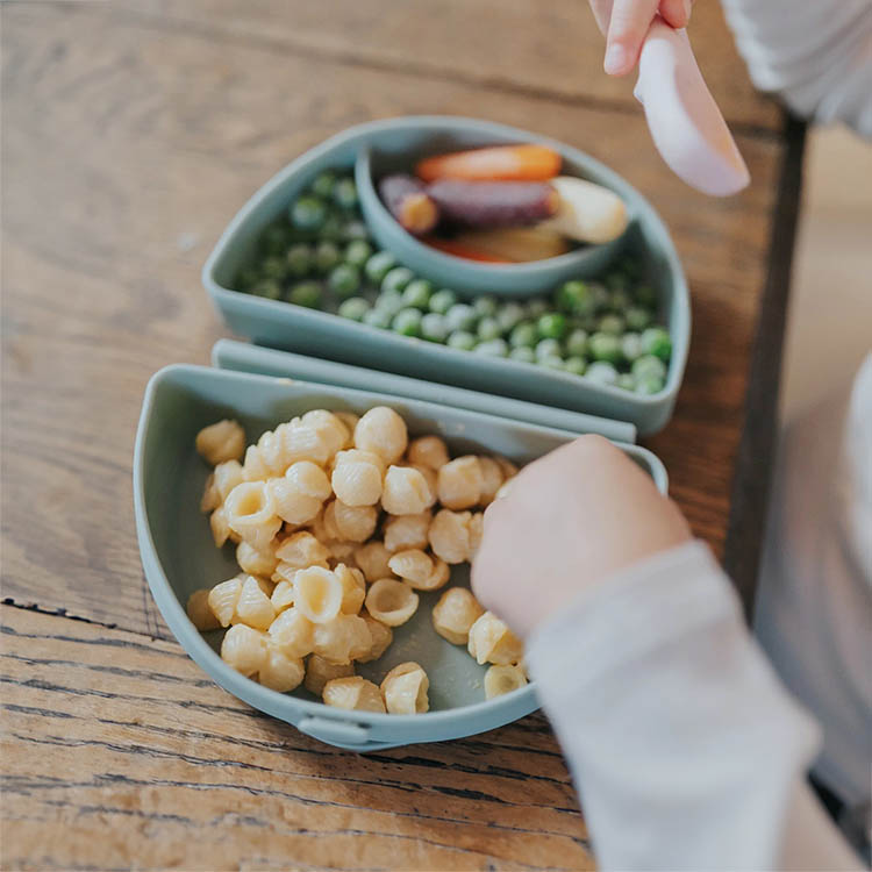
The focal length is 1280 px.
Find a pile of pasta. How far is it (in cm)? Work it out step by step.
Position in the image: (345, 555)
Edge pixels: (199, 434), (510, 690)
Size in pixels = sqrt((510 - 199)^2 + (690 - 434)^2) = 403 px
Real size ≈ 13.3 cm
Depth = focal length * real size / size in pixels = 1280 * 13.3 / 403 = 42.2 cm
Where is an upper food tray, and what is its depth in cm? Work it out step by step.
Position in the image: (429, 354)
Edge pixels: (223, 235), (687, 333)
Size in pixels = sqrt((687 - 223)^2 + (333 - 235)^2) = 474 px
Real size ≈ 17.2 cm
Depth = focal length * real size / size in pixels = 1280 * 17.2 / 474 = 46.4 cm
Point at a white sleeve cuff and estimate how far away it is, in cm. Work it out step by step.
Position in the image: (631, 616)
Edge pixels: (529, 665), (720, 570)
Size in pixels = sqrt((720 - 529)^2 + (665 - 570)^2) = 213 px
Real size ≈ 5.6 cm
Depth = focal length * real size / size in pixels = 1280 * 5.6 / 213 = 33.7 cm
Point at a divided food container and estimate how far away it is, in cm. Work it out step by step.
Position in the image: (357, 387)
Edge pixels: (208, 671), (562, 145)
Size in pixels = sqrt((562 - 208)^2 + (671 - 145)^2) = 634 px
Real size ≈ 22.0 cm
Depth = focal length * real size / size in pixels = 1280 * 22.0 / 634 = 44.4 cm
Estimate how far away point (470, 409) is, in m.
0.443
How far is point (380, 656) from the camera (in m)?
0.424
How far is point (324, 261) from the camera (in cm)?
50.2
